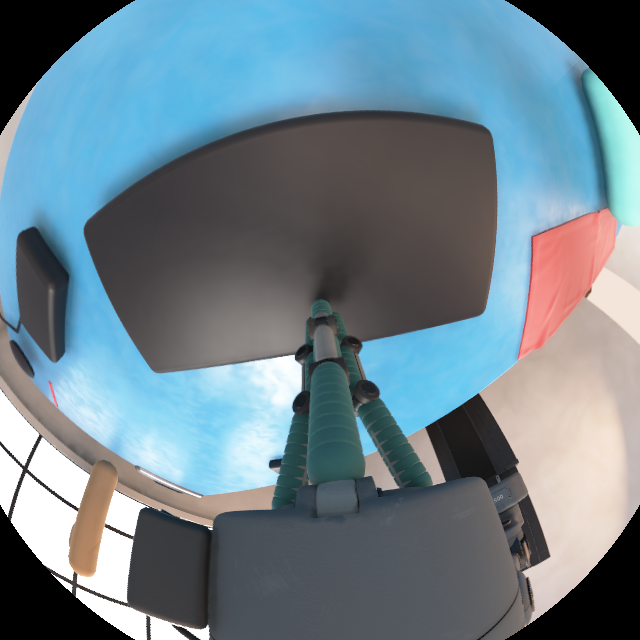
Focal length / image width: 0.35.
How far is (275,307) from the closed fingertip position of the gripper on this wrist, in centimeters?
4.8

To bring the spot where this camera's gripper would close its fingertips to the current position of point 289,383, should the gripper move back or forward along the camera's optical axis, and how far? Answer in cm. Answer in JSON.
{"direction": "forward", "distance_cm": 12.0}

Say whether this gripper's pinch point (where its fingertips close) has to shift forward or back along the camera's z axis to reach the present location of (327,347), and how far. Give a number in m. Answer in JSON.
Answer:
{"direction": "back", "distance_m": 0.060}

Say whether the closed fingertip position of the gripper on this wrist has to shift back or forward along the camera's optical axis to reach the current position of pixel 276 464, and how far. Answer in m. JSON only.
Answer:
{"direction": "forward", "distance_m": 0.242}

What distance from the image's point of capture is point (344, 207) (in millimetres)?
152

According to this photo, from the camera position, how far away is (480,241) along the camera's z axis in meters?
0.167

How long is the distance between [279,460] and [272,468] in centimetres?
2.7

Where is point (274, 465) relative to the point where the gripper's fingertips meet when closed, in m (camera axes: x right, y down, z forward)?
(-0.105, 0.323, 0.241)

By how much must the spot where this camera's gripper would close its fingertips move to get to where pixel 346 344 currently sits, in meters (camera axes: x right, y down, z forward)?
(0.014, 0.014, -0.030)

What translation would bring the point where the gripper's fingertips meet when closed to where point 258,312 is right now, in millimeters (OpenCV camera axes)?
(-58, -9, 19)

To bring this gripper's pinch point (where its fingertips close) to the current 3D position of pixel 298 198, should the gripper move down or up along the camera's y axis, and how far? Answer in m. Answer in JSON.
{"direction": "up", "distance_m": 0.092}

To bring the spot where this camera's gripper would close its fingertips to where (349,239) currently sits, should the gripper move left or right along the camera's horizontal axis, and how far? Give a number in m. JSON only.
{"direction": "right", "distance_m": 0.020}

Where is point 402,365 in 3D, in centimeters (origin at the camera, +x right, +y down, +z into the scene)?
(11.5, 6.4, 29.3)

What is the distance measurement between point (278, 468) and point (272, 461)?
0.022m

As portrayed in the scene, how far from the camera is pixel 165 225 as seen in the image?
14.4cm

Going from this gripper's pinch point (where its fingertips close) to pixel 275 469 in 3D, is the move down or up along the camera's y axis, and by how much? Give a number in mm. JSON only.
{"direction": "down", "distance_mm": 335}

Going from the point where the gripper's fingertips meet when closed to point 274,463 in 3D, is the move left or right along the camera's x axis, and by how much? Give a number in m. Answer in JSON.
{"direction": "left", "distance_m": 0.105}

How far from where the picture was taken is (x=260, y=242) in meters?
0.162

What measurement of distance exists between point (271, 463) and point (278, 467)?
0.79 inches

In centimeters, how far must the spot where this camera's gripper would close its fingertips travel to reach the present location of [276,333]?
5.6
